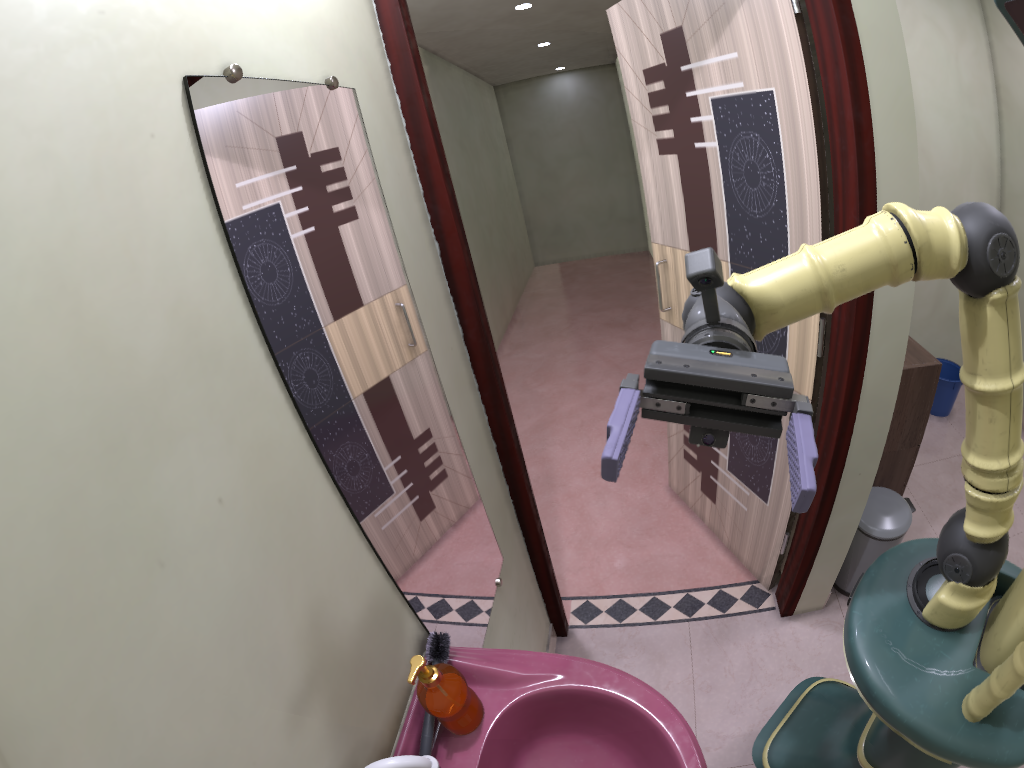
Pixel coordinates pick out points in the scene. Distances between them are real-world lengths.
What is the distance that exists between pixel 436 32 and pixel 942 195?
11.047 ft

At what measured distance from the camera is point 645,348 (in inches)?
132.62

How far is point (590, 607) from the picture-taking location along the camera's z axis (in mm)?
1582

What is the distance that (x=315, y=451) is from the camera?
0.45 meters

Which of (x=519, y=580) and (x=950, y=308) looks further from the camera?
(x=950, y=308)

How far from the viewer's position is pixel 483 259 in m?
3.85

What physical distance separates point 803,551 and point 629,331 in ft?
9.04

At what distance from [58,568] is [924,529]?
242.6 centimetres

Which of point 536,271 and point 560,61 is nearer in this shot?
point 560,61

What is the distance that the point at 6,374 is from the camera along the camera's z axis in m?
0.15

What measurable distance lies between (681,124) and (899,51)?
2.269ft

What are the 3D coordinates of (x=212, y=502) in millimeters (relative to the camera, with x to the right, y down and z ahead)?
(-247, 98, 308)

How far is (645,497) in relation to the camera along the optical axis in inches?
80.12

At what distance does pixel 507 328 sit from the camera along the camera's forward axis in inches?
172.31

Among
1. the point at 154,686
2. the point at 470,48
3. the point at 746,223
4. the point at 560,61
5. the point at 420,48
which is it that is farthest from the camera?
the point at 560,61

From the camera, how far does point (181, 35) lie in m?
0.25

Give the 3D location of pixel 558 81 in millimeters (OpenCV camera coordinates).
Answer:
(607, -3947, 4972)

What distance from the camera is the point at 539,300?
16.166 feet

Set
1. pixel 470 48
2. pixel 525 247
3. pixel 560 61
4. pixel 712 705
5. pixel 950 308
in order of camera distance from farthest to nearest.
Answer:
1. pixel 525 247
2. pixel 560 61
3. pixel 470 48
4. pixel 950 308
5. pixel 712 705

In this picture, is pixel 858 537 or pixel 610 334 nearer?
pixel 858 537

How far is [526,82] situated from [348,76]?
5708 mm

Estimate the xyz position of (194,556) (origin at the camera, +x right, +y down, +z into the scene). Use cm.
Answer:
(-25.1, 13.6, 27.8)

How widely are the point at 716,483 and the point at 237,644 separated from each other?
1681 millimetres
